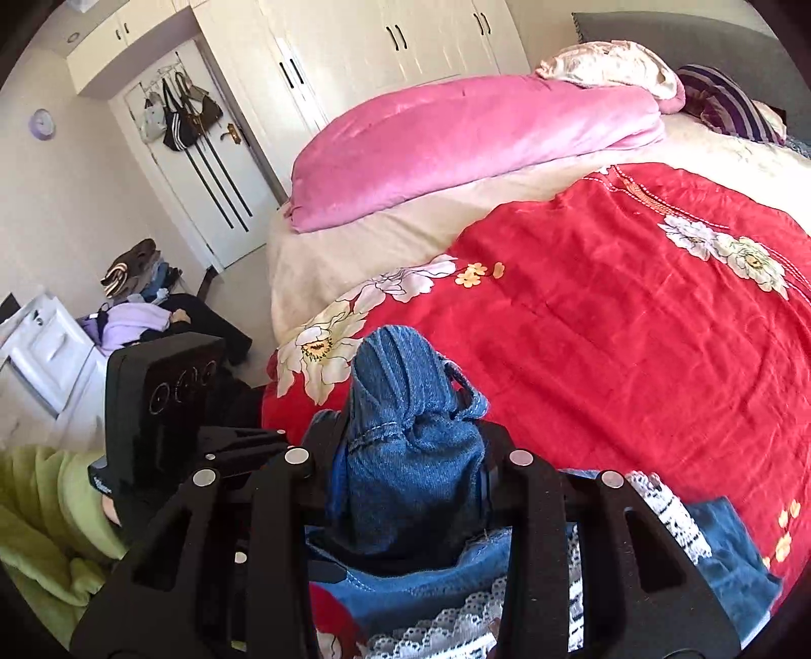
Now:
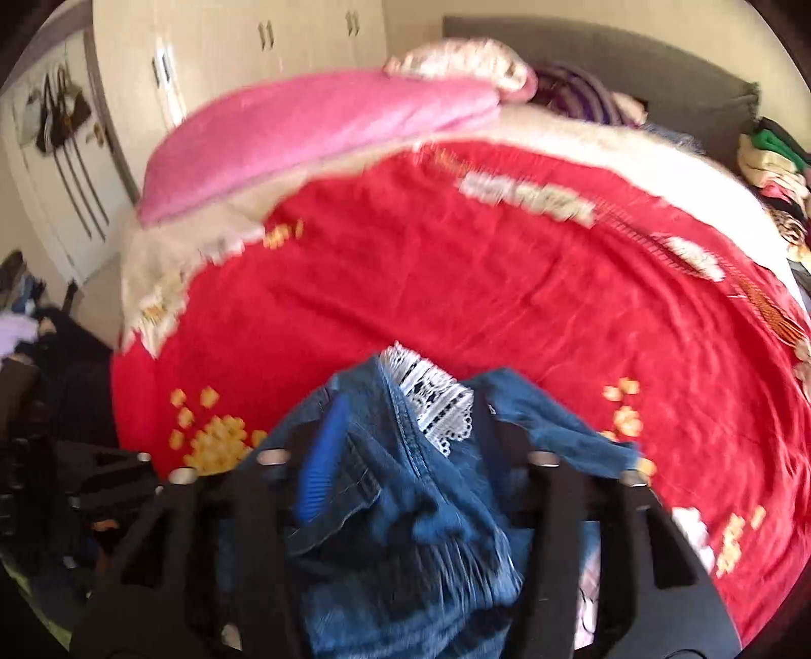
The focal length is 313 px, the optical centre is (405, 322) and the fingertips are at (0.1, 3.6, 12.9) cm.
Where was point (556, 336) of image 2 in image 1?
[760, 453]
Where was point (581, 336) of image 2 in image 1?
[777, 452]
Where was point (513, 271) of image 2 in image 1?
[733, 365]
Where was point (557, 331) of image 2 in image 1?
[761, 446]
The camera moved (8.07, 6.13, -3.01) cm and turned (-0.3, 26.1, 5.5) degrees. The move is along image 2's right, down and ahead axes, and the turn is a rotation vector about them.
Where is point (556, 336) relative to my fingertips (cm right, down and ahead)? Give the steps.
Same point in image 1: (760, 453)
Lens distortion: too large to triangulate
Estimated depth: about 23.0 cm
Right of the camera: about 12.1 cm
Down from the camera: about 1.1 cm
From the fingertips = (right, down, depth) - fingertips = (12.1, 1.1, 23.0) - (0.1, 3.6, 12.9) = (12.0, -2.5, 10.1) cm
Would the fingertips close on that exact spot? no
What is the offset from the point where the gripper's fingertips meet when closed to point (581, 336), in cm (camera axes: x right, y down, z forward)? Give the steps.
Same point in image 1: (777, 452)
Lens distortion: too large to triangulate
Estimated depth: about 22.7 cm
Right of the camera: about 14.4 cm
Down from the camera: about 1.1 cm
From the fingertips = (right, down, depth) - fingertips = (14.4, 1.1, 22.7) - (0.1, 3.6, 12.9) = (14.3, -2.5, 9.8) cm
Would the fingertips close on that exact spot? no
